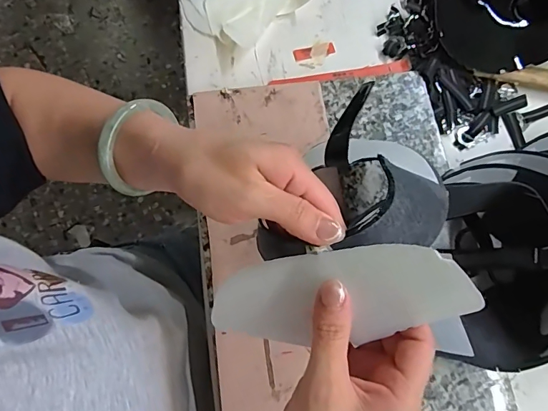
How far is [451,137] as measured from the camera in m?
0.503

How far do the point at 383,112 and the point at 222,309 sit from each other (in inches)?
12.24

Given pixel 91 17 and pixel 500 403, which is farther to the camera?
pixel 91 17

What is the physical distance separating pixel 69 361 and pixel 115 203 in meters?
1.025

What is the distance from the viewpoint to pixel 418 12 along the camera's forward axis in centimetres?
53.7

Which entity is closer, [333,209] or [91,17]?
[333,209]

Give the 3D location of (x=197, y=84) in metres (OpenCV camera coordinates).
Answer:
(-0.095, -0.150, 0.519)

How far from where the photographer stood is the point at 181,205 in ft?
3.951

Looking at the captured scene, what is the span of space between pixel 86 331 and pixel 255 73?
14.70 inches

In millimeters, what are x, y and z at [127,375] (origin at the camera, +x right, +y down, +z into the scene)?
(-89, 104, 256)

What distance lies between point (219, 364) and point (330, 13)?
44.4cm

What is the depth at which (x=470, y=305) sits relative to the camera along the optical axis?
22.7 centimetres

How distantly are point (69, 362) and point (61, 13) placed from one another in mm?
1461

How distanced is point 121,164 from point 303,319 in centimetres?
15.9

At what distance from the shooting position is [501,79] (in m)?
0.517

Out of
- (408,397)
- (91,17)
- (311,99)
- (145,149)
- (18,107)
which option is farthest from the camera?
(91,17)

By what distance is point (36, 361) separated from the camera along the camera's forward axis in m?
0.213

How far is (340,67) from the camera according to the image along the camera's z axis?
528 millimetres

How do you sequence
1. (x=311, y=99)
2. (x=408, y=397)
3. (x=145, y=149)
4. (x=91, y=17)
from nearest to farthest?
(x=408, y=397)
(x=145, y=149)
(x=311, y=99)
(x=91, y=17)

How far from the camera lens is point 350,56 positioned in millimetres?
530

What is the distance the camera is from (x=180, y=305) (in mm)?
442

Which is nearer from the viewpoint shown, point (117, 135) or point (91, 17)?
point (117, 135)

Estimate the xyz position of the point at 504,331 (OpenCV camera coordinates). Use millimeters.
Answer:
(226, 124, 413)
